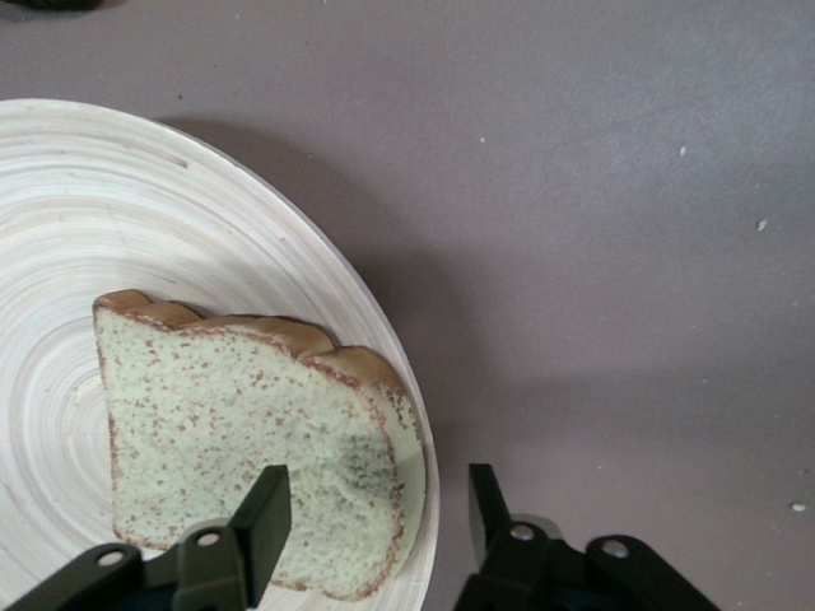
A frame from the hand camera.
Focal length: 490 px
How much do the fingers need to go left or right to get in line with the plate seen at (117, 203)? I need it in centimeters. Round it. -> Left: 10 cm.
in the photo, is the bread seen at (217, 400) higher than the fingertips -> Yes.
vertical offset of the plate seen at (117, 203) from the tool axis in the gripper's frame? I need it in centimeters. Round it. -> Up: 10 cm.
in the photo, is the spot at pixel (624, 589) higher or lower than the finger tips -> Lower.
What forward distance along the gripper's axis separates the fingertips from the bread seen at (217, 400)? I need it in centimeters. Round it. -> About 3 cm.
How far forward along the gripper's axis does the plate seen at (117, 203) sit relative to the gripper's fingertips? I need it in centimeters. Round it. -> About 4 cm.
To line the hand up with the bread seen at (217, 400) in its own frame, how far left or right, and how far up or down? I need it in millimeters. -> Left: 63 mm; up: 22 mm.
